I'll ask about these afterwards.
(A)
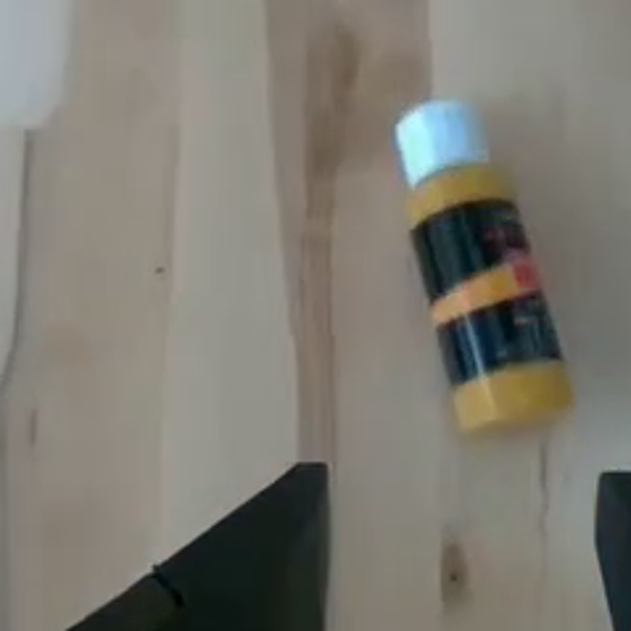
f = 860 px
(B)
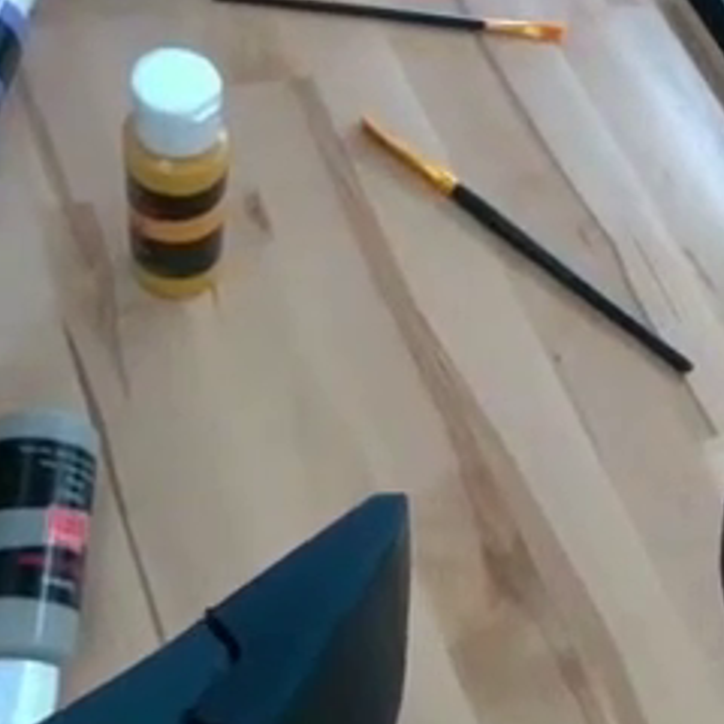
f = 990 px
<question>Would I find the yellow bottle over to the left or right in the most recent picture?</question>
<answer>left</answer>
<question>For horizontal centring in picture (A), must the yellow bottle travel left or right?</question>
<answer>left</answer>
